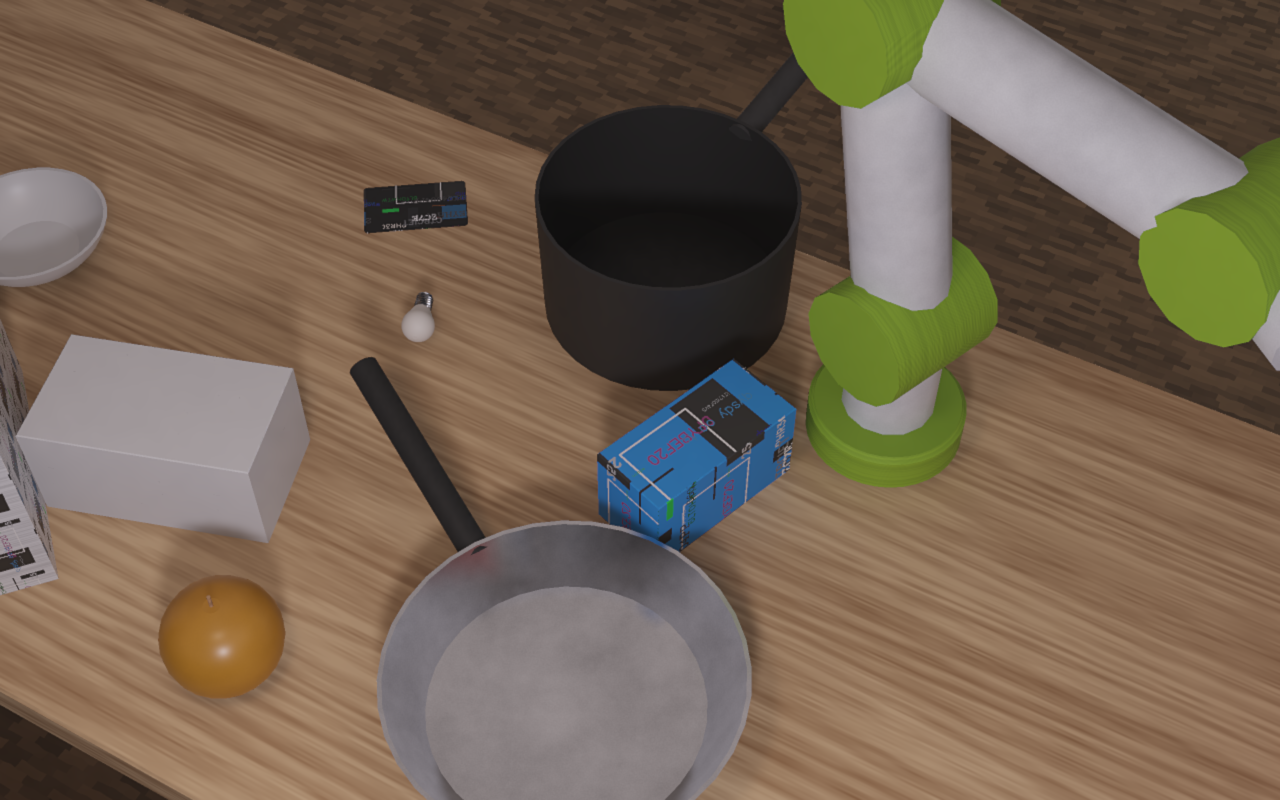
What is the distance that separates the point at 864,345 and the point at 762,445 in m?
0.10

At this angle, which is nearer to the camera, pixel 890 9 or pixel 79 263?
pixel 890 9

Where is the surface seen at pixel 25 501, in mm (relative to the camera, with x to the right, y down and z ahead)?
(-409, 68, 1126)

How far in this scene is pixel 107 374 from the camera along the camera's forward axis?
3.910 ft

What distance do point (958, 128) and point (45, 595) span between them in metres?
1.86

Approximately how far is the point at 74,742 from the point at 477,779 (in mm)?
275

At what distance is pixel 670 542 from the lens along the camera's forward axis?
3.858 ft

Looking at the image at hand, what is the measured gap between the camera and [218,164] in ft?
4.76

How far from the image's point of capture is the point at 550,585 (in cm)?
117.2

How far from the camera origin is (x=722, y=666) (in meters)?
1.11

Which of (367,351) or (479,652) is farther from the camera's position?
(367,351)

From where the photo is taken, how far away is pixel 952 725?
111.1 cm

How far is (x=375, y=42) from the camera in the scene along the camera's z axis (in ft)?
9.26

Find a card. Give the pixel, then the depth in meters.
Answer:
(415, 207), 1.418 meters

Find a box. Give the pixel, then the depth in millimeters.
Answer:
(166, 437), 1156 millimeters

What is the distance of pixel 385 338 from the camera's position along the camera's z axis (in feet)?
4.35

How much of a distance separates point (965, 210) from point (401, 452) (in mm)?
1572

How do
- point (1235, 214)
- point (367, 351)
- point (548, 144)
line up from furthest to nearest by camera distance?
point (548, 144)
point (367, 351)
point (1235, 214)

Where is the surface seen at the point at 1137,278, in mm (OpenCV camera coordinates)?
(730, -178, 2482)
